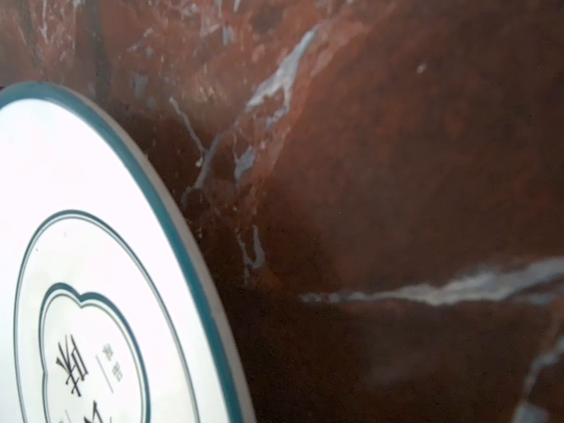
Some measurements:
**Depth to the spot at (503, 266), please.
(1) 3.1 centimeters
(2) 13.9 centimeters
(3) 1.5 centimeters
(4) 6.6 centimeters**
(4) 6.6 centimeters

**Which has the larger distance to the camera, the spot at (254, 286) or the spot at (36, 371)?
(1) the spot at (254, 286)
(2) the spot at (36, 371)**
(2) the spot at (36, 371)

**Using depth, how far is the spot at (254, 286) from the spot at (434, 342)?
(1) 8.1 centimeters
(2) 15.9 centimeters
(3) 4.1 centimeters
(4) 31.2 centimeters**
(3) 4.1 centimeters

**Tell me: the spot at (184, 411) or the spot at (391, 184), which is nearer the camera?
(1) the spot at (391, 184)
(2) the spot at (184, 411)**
(1) the spot at (391, 184)

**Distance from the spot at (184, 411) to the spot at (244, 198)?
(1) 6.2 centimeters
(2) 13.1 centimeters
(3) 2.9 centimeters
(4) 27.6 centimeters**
(1) 6.2 centimeters

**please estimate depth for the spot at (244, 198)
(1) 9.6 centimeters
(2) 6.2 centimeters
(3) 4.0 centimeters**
(1) 9.6 centimeters

